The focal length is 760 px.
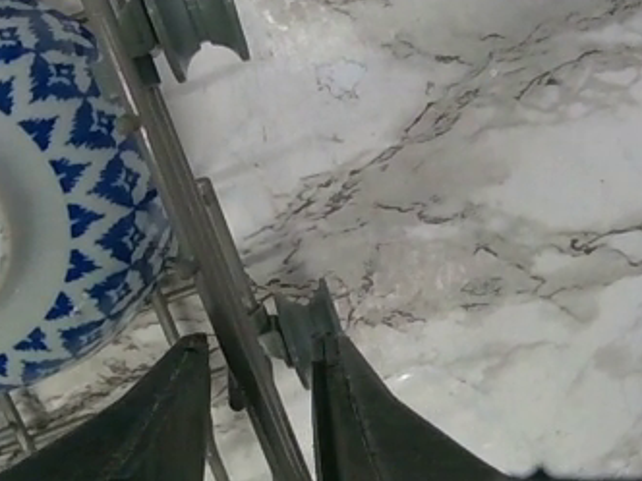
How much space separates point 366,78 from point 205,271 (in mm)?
109

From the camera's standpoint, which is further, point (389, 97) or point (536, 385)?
point (536, 385)

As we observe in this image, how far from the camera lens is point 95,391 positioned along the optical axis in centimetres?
24.8

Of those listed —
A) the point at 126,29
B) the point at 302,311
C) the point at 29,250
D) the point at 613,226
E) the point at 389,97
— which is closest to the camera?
the point at 126,29

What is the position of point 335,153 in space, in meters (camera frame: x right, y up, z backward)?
(0.004, 0.028, -0.242)

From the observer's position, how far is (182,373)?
12.0 cm

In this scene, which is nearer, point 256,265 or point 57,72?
point 57,72

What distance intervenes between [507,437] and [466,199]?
0.090m

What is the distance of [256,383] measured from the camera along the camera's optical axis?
0.158 meters

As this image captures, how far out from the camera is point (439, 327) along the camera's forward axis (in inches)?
10.26

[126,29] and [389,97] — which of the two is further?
[389,97]

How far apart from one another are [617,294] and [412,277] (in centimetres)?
7.4

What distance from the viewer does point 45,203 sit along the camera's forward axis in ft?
0.575

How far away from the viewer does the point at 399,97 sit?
24.1 centimetres

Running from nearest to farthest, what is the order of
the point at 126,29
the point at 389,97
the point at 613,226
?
the point at 126,29, the point at 389,97, the point at 613,226

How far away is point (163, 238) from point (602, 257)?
0.490 ft

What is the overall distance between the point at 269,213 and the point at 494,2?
96mm

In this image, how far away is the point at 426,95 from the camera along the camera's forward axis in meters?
0.242

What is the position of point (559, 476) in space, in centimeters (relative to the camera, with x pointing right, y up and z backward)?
(8.8, -8.7, -28.1)

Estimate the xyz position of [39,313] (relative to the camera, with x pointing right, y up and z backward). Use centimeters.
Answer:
(-6.9, -1.8, -18.3)

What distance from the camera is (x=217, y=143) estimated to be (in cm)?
23.6

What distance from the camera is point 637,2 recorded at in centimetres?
24.5

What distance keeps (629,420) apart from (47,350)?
207 mm
